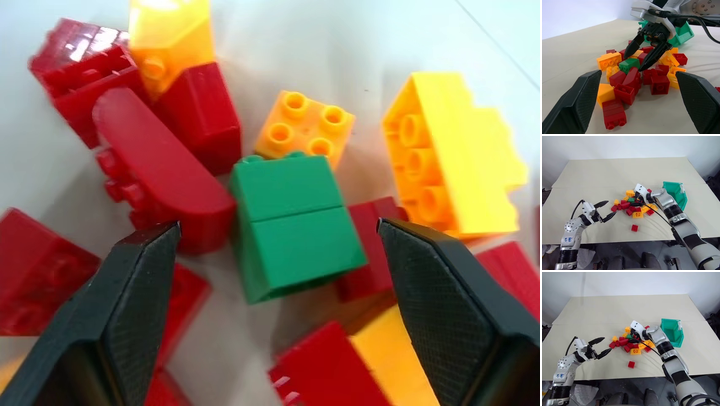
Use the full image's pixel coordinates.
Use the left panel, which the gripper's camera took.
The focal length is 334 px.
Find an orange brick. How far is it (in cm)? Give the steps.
Location: (304, 127)
Endpoints: (267, 119), (345, 147)
Apparent span = √((345 - 267)² + (147 - 119)²) = 83 px
Physical span ≈ 3.2 cm
Distance from the camera = focal length · physical span / apparent span = 334 · 3.2 / 83 = 12.9 cm
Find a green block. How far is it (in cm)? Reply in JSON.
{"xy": [291, 223], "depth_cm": 9.8}
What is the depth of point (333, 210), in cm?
10.2
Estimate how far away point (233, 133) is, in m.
0.12
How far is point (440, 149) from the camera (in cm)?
10.8
